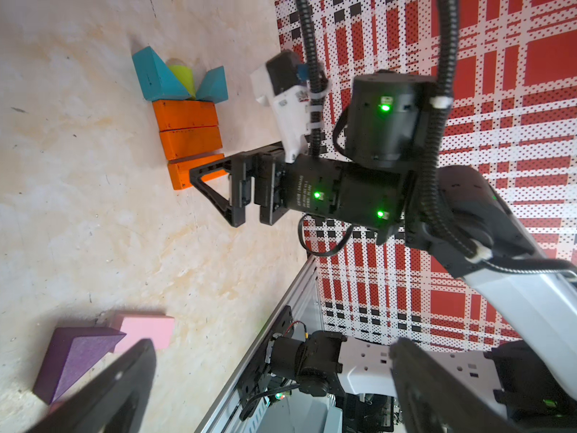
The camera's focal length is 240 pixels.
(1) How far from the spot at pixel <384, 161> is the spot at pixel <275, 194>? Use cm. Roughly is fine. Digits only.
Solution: 10
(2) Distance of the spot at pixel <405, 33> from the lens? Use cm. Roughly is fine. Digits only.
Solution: 49
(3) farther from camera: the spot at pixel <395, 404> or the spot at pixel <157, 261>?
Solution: spot at pixel <395, 404>
